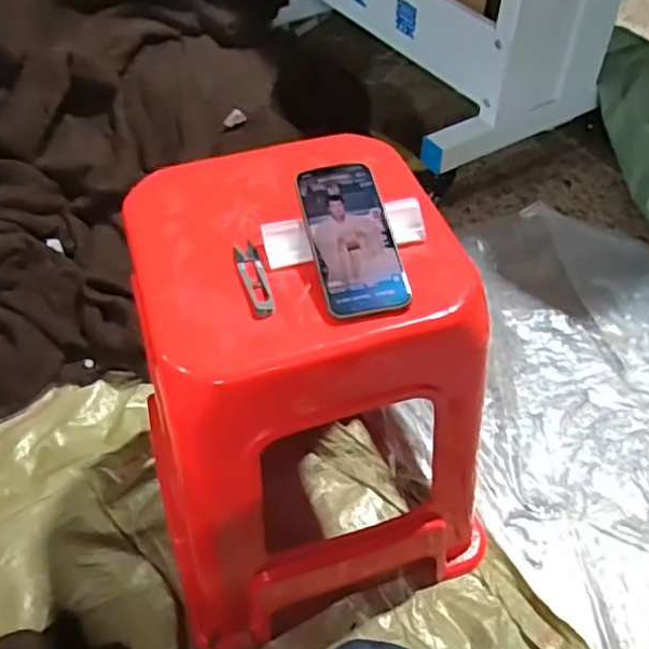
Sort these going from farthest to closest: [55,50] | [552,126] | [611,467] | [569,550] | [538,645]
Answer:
1. [552,126]
2. [55,50]
3. [611,467]
4. [569,550]
5. [538,645]

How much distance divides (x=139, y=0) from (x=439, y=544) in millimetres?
1117

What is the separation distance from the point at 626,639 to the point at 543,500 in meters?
0.216

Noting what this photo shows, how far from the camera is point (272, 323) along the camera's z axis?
57.3 cm

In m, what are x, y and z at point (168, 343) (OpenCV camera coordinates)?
(-0.134, 0.017, 0.569)

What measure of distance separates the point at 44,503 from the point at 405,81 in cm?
146.8

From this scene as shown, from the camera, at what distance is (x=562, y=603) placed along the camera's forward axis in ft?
2.923

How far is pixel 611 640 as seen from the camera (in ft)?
2.831

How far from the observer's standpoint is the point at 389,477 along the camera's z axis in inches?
39.55

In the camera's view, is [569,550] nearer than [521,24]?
Yes

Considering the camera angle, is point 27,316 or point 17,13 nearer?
point 27,316

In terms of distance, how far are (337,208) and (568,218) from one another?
3.172ft

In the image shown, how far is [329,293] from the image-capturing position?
57.2 cm

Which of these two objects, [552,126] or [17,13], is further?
[552,126]

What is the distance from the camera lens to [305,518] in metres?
1.052

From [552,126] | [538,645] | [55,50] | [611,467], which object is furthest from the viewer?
[552,126]

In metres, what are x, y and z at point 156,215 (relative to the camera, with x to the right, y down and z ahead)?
(-0.168, -0.109, 0.667)

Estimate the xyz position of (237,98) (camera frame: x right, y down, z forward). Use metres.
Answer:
(-0.160, -0.418, 1.242)

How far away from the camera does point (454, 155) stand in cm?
140.2

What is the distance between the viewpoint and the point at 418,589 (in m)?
0.894

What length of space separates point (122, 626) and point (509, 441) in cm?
64.3

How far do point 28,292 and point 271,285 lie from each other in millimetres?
650

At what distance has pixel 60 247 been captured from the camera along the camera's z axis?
1.146 m
